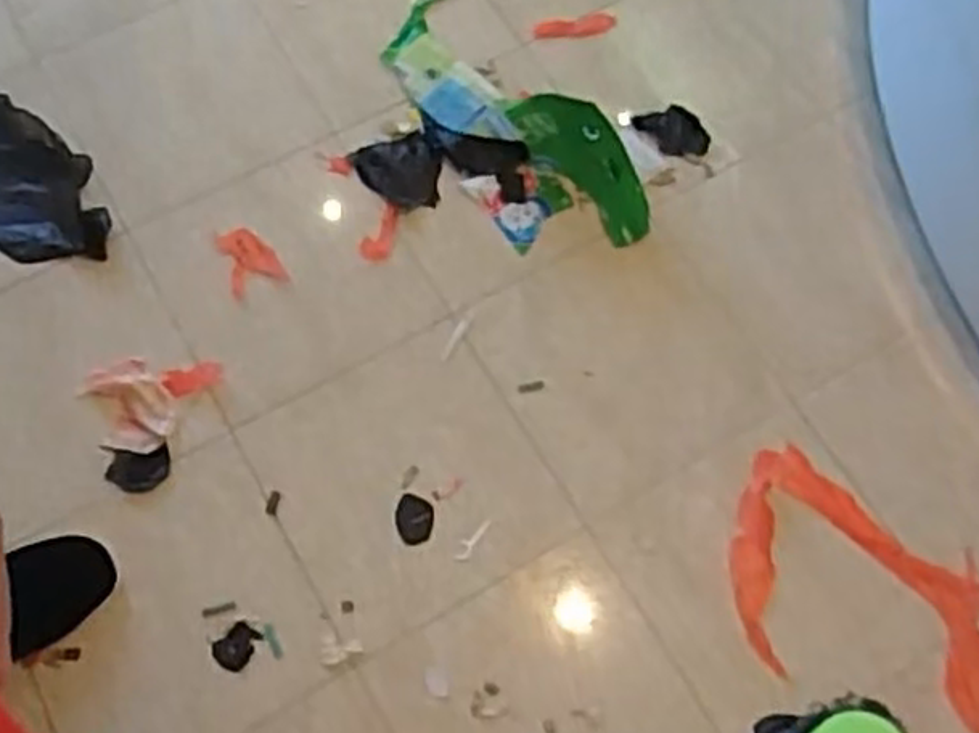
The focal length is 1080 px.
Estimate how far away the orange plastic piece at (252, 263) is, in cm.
138.1
